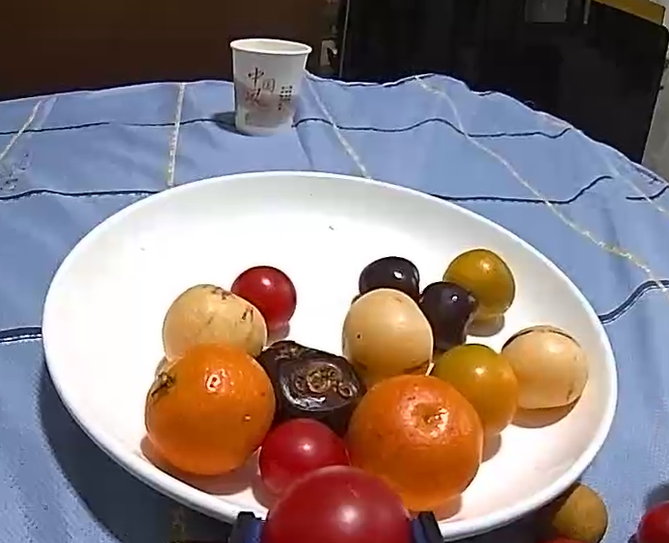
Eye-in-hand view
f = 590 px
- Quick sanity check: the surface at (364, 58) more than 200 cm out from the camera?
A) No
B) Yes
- A) No
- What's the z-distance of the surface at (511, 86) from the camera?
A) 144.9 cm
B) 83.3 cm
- A) 144.9 cm
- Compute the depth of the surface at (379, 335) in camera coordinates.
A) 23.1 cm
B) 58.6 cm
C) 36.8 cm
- A) 23.1 cm
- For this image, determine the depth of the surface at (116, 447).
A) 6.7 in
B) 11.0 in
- A) 6.7 in
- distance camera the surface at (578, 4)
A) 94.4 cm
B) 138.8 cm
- B) 138.8 cm
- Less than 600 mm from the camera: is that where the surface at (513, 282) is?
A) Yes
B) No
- A) Yes
